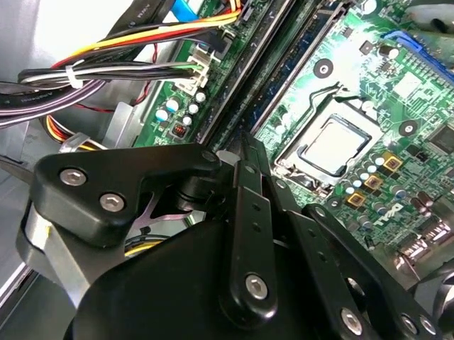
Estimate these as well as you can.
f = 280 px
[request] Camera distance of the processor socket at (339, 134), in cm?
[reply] 18.7 centimeters
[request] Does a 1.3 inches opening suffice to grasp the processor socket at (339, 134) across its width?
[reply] no
